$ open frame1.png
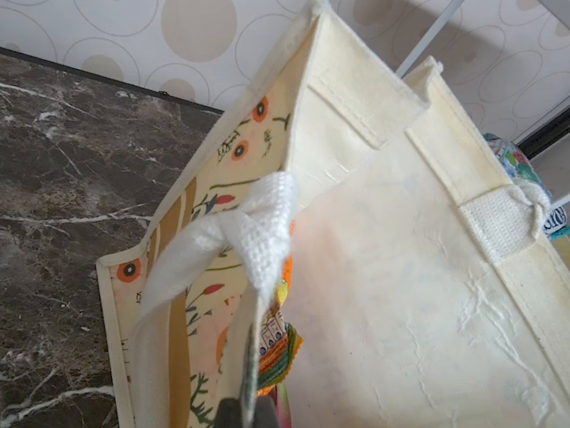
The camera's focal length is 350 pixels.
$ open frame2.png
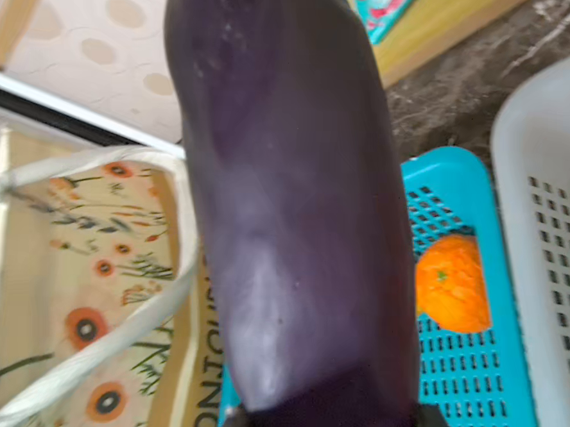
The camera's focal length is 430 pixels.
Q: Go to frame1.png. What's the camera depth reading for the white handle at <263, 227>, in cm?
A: ~10.0 centimeters.
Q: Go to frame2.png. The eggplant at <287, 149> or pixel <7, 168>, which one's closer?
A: The eggplant at <287, 149>.
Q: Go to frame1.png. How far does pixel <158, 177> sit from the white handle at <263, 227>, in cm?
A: ~36.4 centimeters.
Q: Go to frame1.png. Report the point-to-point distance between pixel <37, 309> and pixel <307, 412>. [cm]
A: ~24.6 centimeters.
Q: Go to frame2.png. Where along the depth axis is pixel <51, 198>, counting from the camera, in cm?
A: ~34.7 centimeters.
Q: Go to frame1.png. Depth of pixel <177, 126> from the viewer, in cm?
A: ~48.8 centimeters.
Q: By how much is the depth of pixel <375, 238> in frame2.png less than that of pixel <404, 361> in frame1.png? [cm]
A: 18.6 centimeters.
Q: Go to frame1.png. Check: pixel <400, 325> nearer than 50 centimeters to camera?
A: Yes.
